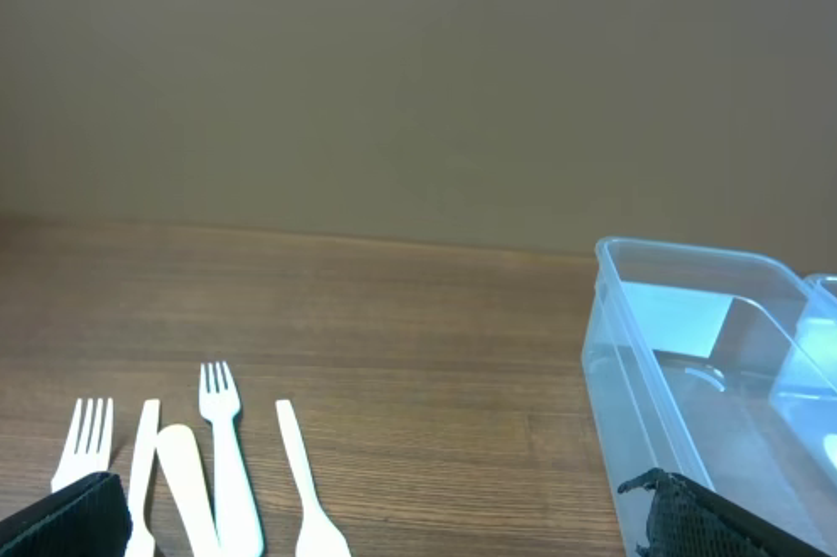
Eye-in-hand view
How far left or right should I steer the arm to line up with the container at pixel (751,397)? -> Right by 27.1 cm
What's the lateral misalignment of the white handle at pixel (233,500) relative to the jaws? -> Left by 8.4 cm
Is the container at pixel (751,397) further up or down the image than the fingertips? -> Up
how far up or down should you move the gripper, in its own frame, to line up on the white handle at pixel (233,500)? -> Down by 15.0 cm
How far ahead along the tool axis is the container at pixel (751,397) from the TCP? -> 26.6 cm
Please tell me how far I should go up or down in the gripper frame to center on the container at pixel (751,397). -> Down by 16.9 cm
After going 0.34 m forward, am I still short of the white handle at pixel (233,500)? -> No
